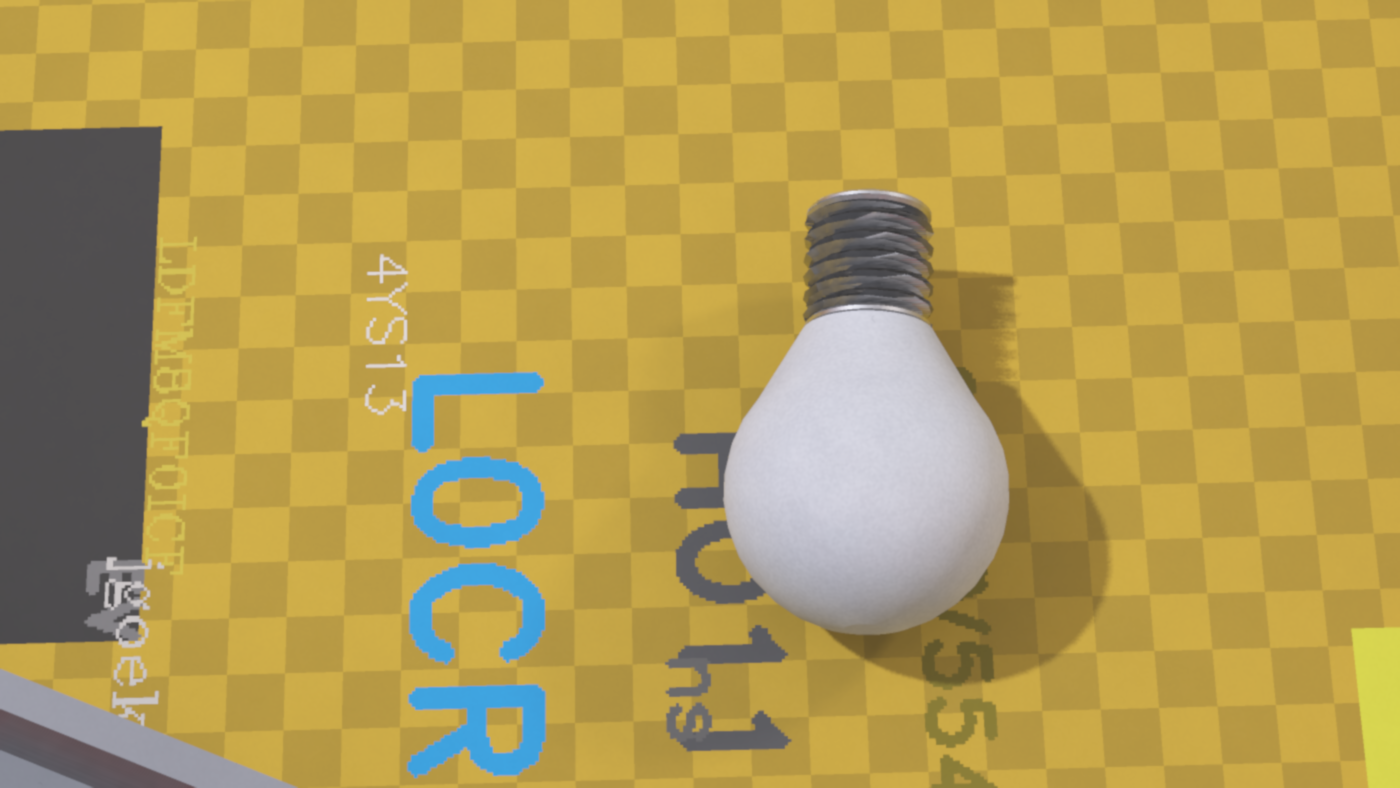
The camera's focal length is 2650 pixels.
Guess how far the bulb at [867, 438] is from the lens. Reply in plain English. -> Estimated at 48.5 cm.
I need to know: is point [856, 493] over 27 cm from the camera? -> yes
Depth-wise, which is further back, point [421, 116] or point [760, 478]? Reply in plain English. -> Point [421, 116] is the farther one.
What's the camera depth reading for point [8, 628]? Reply in plain English. -> Maybe 53.1 cm.
